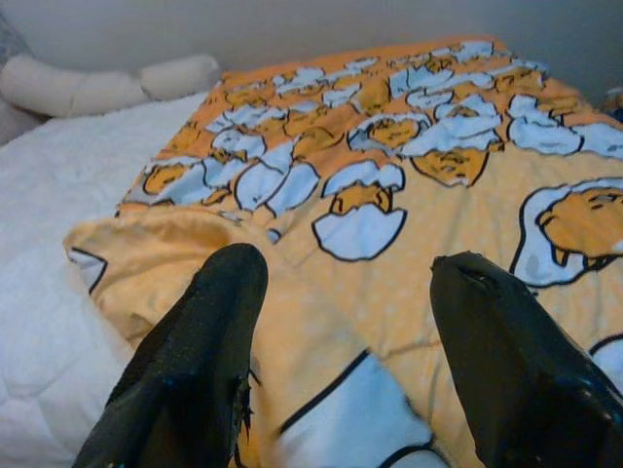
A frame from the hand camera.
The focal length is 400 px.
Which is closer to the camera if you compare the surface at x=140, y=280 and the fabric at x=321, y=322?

The fabric at x=321, y=322 is nearer the lens.

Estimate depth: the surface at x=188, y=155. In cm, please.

It's roughly 85.7 cm from the lens.

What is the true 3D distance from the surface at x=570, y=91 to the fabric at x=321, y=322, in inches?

About 30.1 in apart.

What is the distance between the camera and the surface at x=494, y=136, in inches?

That's 25.8 in.

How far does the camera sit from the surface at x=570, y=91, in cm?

Roughly 80.3 cm.

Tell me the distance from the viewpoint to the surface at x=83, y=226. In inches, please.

Approximately 21.2 in.

